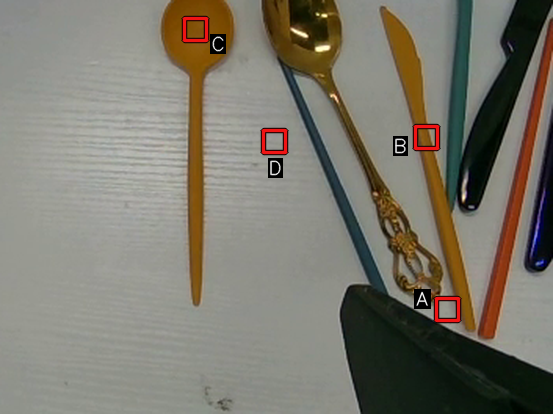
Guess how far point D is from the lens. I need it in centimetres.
The depth is 34.9 cm.
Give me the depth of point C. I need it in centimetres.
It's about 34.4 cm away.
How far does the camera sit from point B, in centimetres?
Roughly 35.4 cm.
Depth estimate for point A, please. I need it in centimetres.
Depth: 33.9 cm.
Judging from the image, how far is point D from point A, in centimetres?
Around 12.9 cm, point to point.
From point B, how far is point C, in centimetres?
I'd say 14.2 cm.
